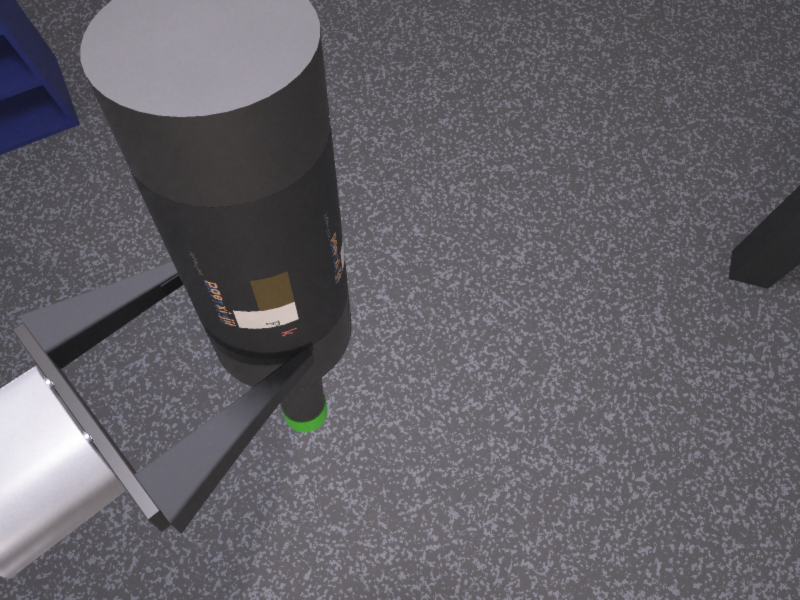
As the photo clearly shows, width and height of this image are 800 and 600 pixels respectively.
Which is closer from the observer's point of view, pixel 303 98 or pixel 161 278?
pixel 303 98

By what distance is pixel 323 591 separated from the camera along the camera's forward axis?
118.6 cm

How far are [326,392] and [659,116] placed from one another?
960 millimetres

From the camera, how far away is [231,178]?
0.221 m

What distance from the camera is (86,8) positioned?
1668 millimetres

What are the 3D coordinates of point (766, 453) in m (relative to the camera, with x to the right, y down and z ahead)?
(0.679, 0.284, 1.257)

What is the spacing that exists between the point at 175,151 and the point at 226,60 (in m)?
0.033

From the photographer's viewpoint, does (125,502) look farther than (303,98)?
Yes

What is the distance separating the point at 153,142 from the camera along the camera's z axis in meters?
0.209

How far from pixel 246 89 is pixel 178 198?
49mm

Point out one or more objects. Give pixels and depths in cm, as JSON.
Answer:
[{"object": "bottle", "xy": [235, 173], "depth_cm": 22.0}]

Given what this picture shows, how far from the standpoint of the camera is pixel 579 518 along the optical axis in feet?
4.009

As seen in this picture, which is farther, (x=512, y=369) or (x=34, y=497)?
(x=512, y=369)

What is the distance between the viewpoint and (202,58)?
0.696ft

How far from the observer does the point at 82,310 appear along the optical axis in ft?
1.079

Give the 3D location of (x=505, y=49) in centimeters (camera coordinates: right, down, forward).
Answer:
(24.9, -59.1, 160.1)

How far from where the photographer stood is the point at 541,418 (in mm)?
1288

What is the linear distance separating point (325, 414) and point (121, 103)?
298 millimetres
